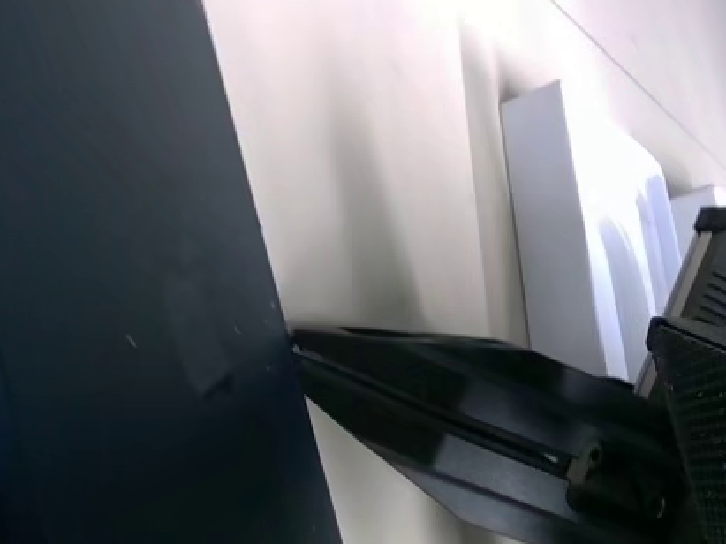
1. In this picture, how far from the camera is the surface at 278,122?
14.3 cm
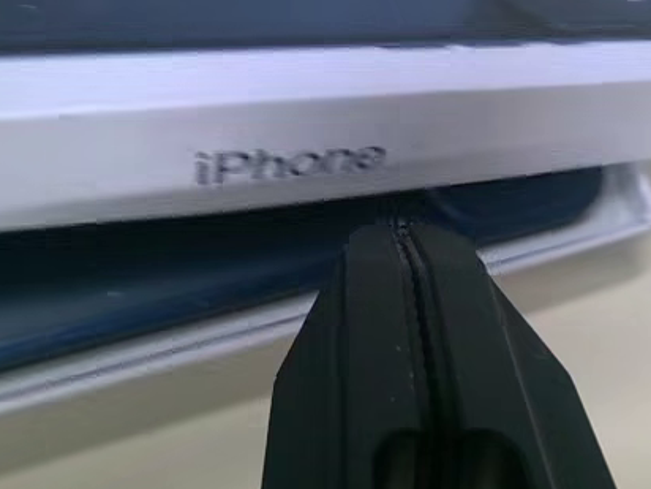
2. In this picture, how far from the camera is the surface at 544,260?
12.7 cm
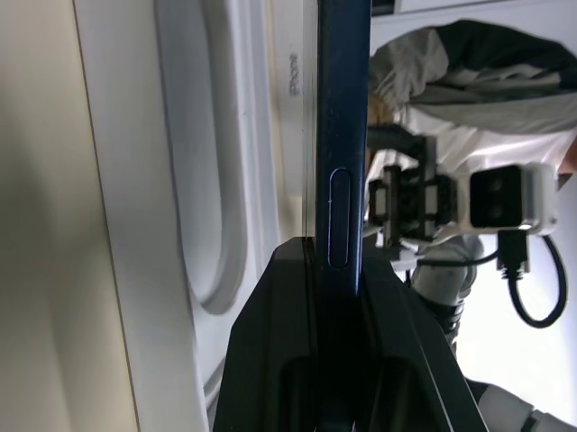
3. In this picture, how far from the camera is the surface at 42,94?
8.5 cm
